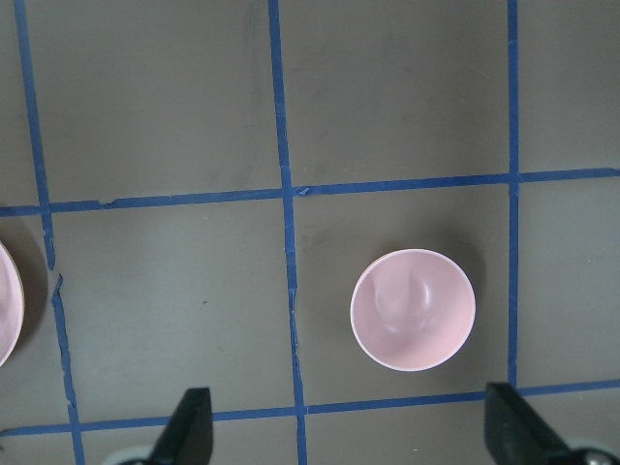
distance from camera to the spot at (159, 211)? I need it in cm. Number only.
Answer:
45.0
distance from camera to the spot at (370, 155)? I need it in cm. Number only.
Answer:
45.2
distance from camera to the spot at (444, 233)? I need it in cm. Number only.
Answer:
46.7
distance from camera to the spot at (371, 262)? I need it in cm. Number only.
Answer:
46.8
